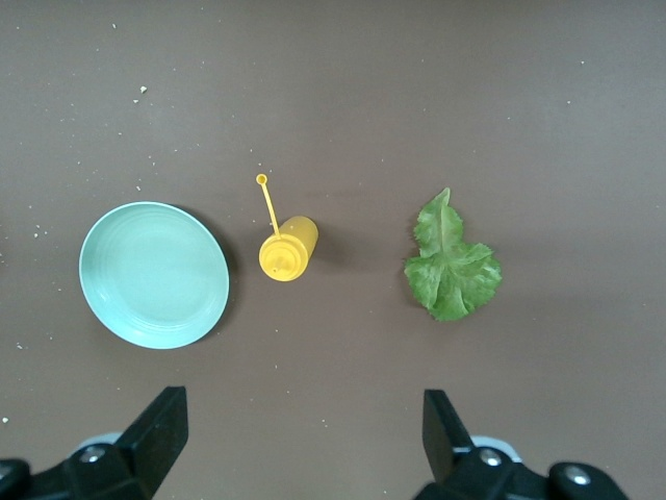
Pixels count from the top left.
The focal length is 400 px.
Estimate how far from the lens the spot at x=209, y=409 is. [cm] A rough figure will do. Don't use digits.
Fifty-nine centimetres
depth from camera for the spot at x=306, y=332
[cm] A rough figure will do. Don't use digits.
Fifty-six centimetres
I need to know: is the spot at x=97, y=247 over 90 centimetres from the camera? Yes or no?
No
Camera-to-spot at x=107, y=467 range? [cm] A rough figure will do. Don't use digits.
Ten centimetres
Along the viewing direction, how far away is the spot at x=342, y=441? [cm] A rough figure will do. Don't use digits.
Fifty-nine centimetres
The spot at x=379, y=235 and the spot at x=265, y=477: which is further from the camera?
The spot at x=265, y=477
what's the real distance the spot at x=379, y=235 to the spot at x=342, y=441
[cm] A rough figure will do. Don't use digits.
Thirty-one centimetres
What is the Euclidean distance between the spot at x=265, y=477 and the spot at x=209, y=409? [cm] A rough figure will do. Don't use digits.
Fourteen centimetres
